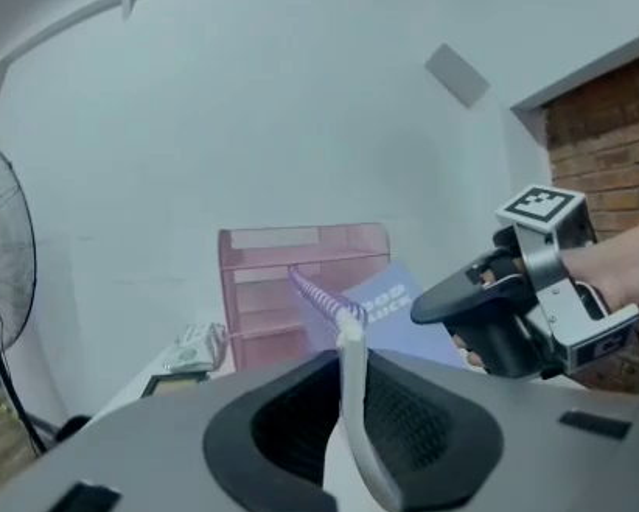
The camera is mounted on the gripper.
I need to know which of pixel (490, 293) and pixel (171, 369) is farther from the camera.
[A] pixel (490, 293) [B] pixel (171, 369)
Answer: B
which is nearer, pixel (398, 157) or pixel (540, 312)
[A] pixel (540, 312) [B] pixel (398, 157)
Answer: A
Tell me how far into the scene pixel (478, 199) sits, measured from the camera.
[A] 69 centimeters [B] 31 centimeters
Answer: A
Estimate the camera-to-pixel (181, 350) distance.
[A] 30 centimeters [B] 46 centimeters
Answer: B
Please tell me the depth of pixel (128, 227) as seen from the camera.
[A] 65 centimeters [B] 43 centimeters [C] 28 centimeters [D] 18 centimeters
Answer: A
